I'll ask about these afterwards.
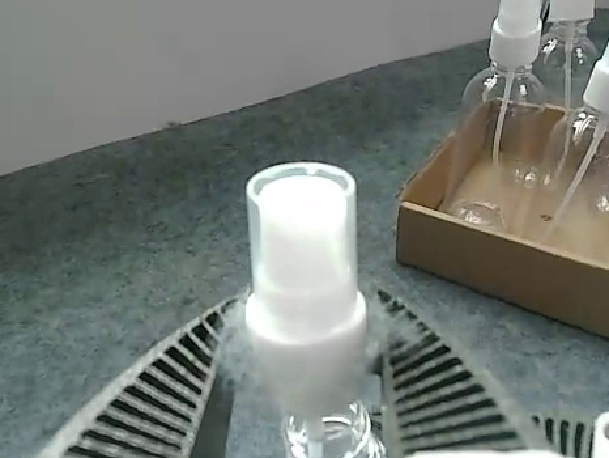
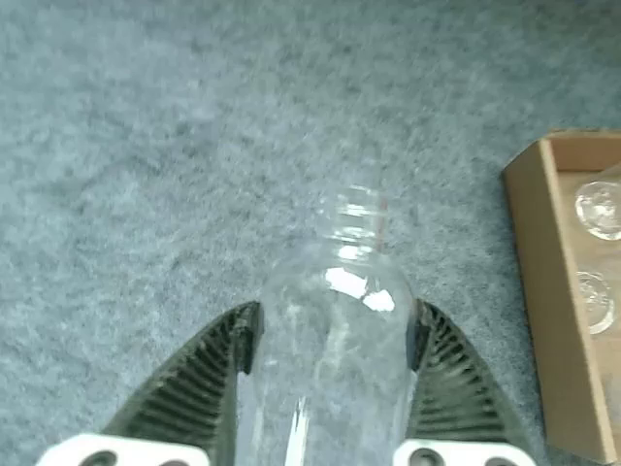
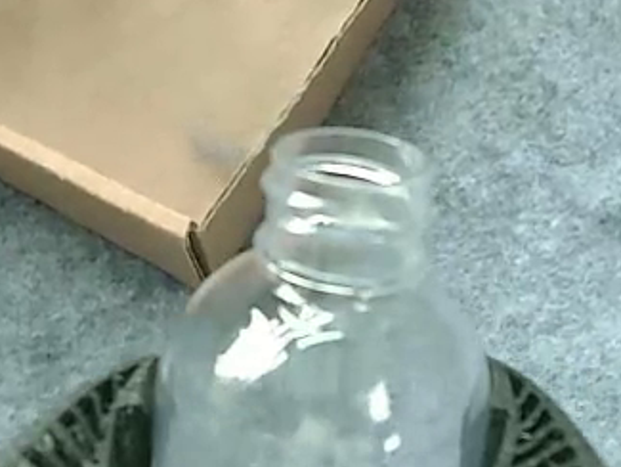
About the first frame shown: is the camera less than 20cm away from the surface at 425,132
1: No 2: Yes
1
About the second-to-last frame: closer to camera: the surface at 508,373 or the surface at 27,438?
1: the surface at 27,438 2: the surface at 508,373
1
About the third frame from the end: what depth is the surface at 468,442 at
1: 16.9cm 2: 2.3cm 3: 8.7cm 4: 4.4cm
3
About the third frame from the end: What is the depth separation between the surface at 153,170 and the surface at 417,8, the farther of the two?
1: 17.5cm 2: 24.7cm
1
